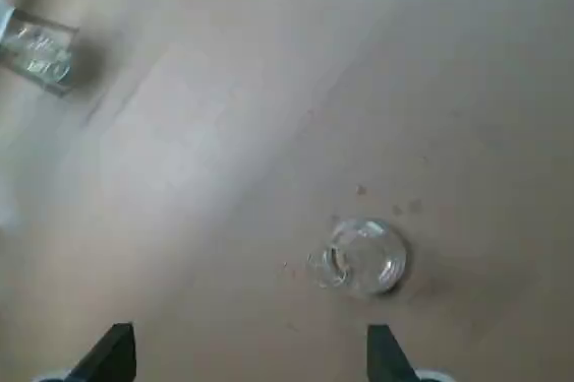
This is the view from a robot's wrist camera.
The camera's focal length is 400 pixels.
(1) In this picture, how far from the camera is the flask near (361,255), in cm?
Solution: about 44.6 centimetres
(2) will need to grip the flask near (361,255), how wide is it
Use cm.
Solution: about 11.0 centimetres
